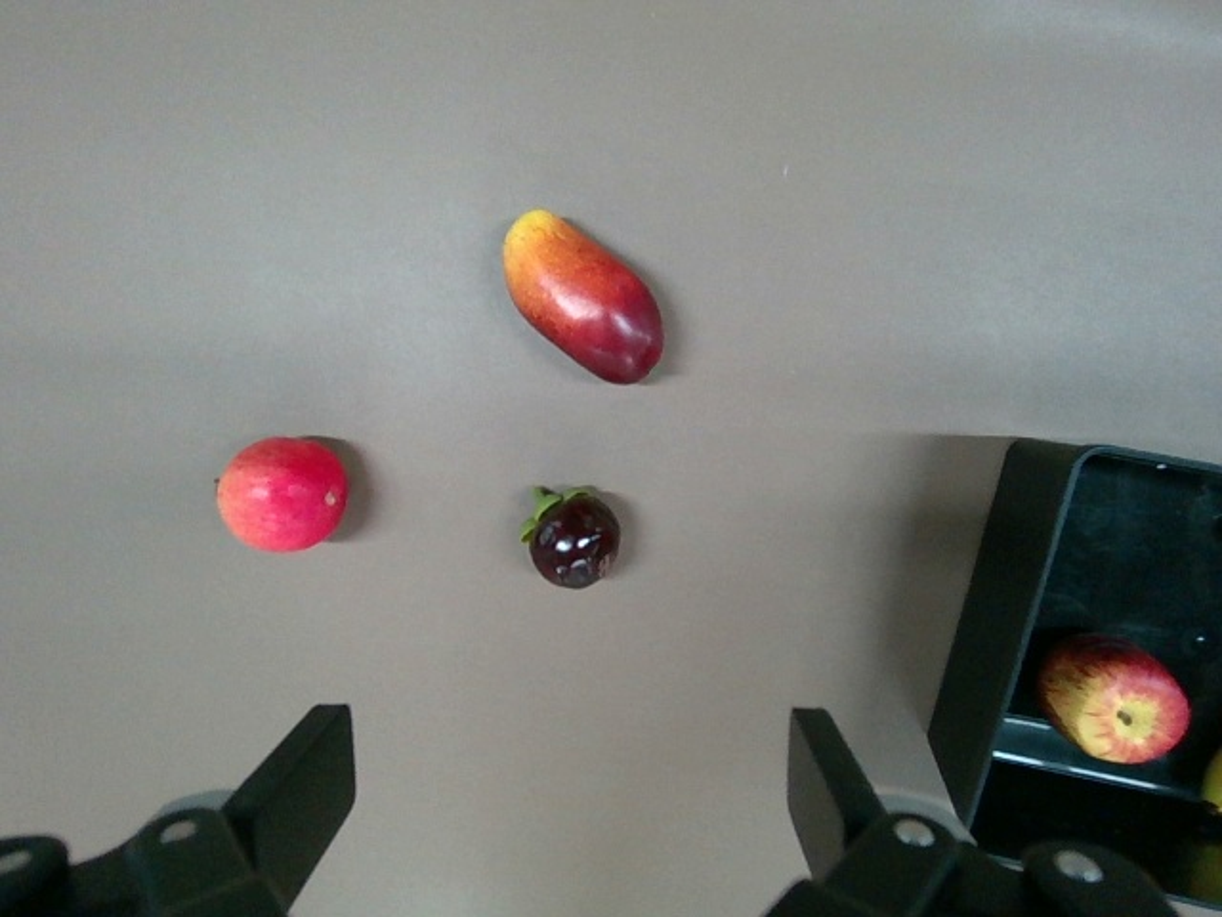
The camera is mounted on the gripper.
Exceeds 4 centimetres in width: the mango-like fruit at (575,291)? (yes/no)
Yes.
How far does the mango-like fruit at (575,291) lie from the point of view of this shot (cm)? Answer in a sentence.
In camera coordinates, the mango-like fruit at (575,291) has a depth of 43.1 centimetres.
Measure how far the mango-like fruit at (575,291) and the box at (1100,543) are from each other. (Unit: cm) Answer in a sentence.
A straight line from the mango-like fruit at (575,291) to the box at (1100,543) would be 37.4 centimetres long.
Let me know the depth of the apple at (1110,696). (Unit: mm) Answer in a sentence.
The z-distance from the camera to the apple at (1110,696) is 428 millimetres.
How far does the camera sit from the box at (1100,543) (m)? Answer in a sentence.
Looking through the camera, the box at (1100,543) is about 0.478 metres away.
